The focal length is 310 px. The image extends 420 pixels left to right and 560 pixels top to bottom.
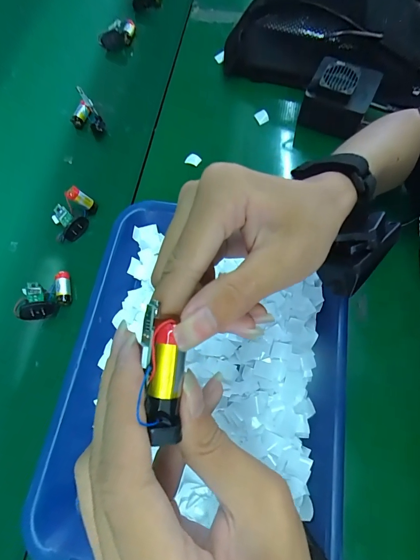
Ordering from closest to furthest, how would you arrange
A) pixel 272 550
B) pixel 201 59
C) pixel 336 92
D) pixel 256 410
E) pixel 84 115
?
pixel 272 550 → pixel 256 410 → pixel 336 92 → pixel 84 115 → pixel 201 59

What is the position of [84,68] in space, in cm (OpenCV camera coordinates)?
(-19.7, -33.2, 48.3)

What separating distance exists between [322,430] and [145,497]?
0.24 meters

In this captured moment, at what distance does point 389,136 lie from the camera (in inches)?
10.61

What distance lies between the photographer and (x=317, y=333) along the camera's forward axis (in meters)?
0.30

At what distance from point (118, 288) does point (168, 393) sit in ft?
0.77

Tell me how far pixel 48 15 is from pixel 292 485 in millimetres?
686

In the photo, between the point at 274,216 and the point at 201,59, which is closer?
the point at 274,216

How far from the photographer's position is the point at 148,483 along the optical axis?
0.310ft

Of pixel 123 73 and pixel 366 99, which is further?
pixel 123 73

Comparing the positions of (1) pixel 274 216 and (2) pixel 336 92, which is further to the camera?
(2) pixel 336 92

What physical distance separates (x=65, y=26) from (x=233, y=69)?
10.65 inches

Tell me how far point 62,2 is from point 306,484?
27.71 inches

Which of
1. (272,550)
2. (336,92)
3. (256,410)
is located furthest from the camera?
(336,92)

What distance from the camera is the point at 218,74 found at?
1.538 ft

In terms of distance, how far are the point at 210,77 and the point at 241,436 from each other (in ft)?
1.58

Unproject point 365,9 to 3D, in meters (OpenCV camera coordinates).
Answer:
(0.220, -0.383, 0.437)

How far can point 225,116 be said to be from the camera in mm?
478

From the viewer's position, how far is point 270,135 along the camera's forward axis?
504mm

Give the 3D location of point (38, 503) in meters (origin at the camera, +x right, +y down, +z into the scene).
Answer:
(-0.143, 0.186, 0.256)

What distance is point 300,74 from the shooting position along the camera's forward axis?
1.412ft

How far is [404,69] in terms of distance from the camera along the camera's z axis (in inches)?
15.88

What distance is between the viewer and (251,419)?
0.907ft
